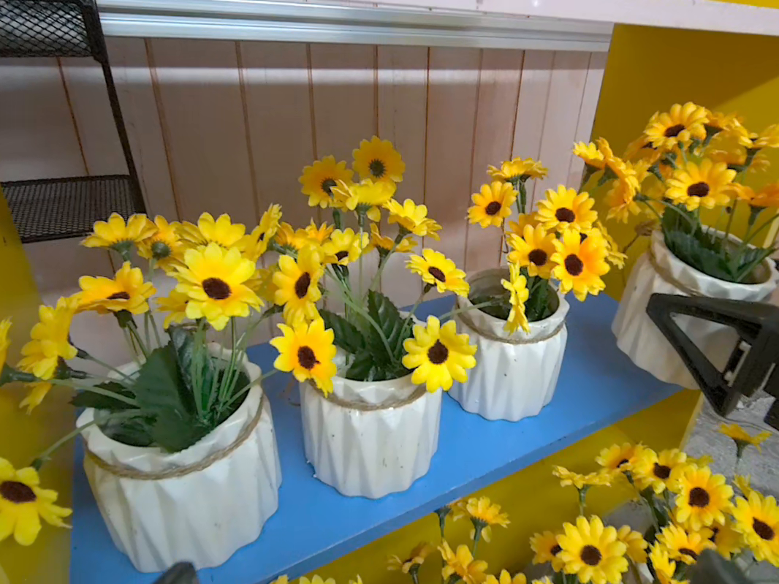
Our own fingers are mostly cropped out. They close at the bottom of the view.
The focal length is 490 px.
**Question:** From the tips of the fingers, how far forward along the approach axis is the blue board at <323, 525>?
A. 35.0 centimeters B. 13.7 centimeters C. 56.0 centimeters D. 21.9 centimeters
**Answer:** B

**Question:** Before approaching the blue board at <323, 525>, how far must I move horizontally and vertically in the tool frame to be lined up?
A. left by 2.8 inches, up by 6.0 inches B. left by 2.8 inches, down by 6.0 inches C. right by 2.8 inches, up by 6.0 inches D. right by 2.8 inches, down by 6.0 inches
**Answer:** B

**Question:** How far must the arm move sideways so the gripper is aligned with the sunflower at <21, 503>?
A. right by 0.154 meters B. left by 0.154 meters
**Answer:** B

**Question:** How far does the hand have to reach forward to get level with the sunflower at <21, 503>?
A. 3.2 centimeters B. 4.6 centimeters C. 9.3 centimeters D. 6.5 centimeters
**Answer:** D

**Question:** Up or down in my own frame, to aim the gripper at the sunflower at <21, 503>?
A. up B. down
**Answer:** B

